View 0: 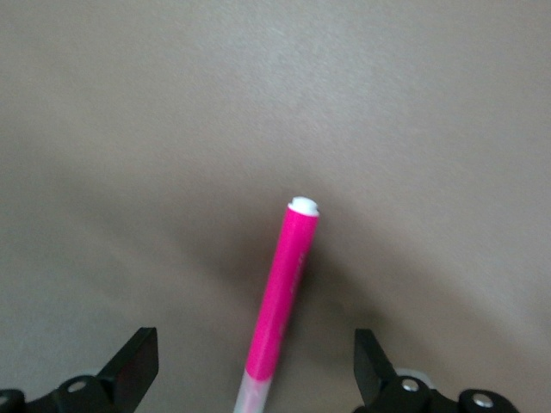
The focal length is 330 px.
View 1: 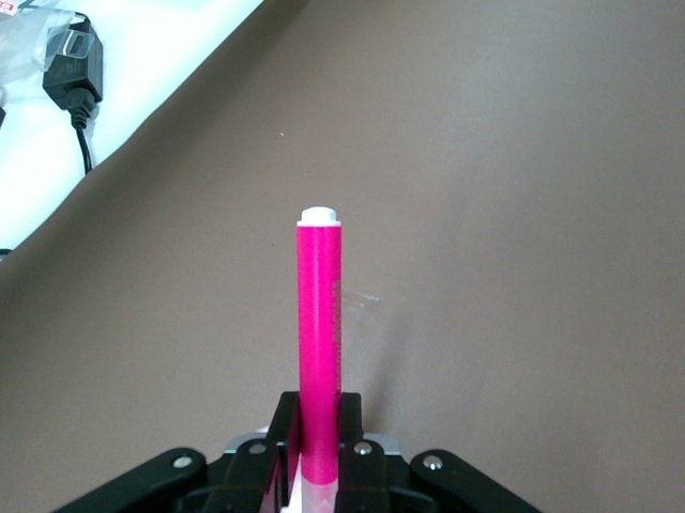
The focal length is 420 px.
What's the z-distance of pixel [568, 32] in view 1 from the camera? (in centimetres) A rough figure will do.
44
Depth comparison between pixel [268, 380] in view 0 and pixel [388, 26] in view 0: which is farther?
pixel [268, 380] in view 0
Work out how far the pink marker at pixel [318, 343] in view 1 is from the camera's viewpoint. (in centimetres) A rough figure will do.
14
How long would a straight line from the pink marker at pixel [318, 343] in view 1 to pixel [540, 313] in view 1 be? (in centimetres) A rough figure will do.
21
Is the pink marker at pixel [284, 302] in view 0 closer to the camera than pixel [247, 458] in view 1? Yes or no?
no
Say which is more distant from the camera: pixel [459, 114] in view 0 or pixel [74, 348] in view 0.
pixel [74, 348] in view 0
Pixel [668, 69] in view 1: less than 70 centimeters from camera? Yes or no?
yes
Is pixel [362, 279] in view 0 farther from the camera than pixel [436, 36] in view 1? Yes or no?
no
